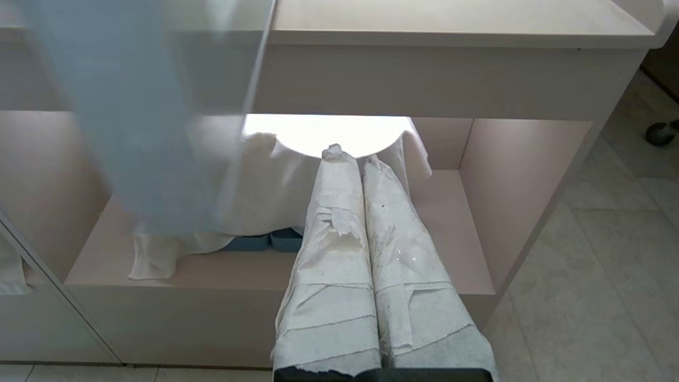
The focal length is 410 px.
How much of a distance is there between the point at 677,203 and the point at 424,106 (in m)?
1.518

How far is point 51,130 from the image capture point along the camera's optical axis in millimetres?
702

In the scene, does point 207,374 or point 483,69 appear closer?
point 483,69

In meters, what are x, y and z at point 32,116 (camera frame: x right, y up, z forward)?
(-0.506, 0.122, 0.655)

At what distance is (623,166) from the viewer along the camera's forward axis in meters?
1.614

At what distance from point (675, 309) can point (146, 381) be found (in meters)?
1.490

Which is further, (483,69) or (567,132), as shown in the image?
(567,132)

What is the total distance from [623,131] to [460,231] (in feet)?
4.404

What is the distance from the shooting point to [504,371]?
106.6cm

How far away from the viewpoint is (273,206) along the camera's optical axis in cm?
70.9

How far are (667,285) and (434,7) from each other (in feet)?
4.299

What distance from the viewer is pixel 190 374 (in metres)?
1.017

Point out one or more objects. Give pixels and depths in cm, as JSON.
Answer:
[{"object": "table", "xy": [423, 7], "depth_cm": 44.8}]

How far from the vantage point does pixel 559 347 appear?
111.7 centimetres

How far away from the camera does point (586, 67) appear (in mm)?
440

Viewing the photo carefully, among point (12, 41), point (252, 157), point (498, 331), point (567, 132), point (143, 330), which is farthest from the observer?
point (498, 331)

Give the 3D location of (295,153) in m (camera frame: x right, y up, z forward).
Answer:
(-0.071, 0.059, 0.649)

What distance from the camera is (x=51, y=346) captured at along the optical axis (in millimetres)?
929
